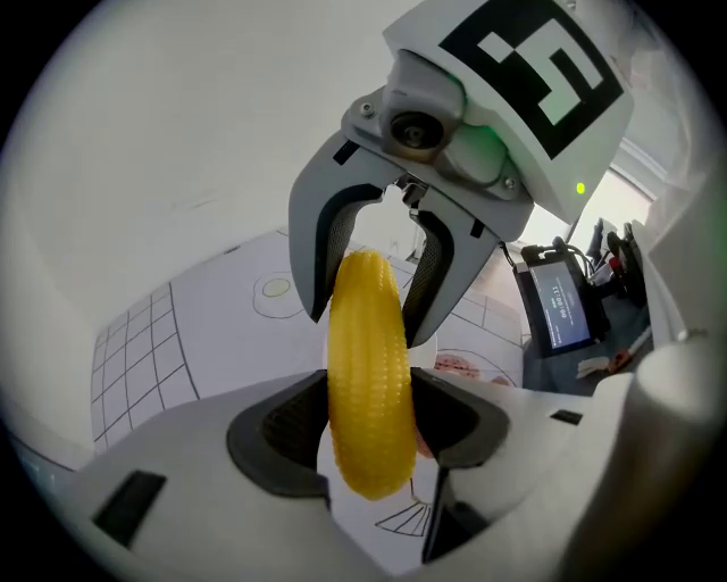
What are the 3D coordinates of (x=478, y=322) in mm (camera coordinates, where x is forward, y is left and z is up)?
(220, -166, -49)

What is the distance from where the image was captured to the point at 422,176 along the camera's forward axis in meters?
0.066

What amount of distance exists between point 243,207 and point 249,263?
155 mm

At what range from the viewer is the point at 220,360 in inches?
6.05

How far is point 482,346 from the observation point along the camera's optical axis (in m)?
0.190

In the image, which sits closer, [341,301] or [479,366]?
[341,301]

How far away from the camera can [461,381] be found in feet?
0.213

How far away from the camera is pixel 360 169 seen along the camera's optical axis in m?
0.070

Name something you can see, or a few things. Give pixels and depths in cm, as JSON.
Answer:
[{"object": "cob", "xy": [369, 387], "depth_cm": 7.3}]

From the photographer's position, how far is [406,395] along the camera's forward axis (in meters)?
0.074

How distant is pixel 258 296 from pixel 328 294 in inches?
7.77

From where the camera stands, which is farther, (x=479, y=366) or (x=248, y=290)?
(x=248, y=290)

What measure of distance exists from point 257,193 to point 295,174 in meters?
0.125

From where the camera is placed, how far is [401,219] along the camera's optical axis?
1098 mm

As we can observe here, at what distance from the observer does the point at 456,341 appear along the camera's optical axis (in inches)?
7.68

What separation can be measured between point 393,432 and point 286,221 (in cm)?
52.6

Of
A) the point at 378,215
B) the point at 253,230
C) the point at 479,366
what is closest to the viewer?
the point at 479,366

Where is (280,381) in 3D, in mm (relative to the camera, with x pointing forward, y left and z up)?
(68, 38, -42)
